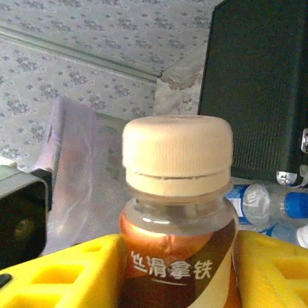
The gripper should point straight at the cream cap @ x=177, y=154. How far must it move in each in-plane direction? Answer: 0.001 metres to the left and 0.040 metres up in the end effector's frame.
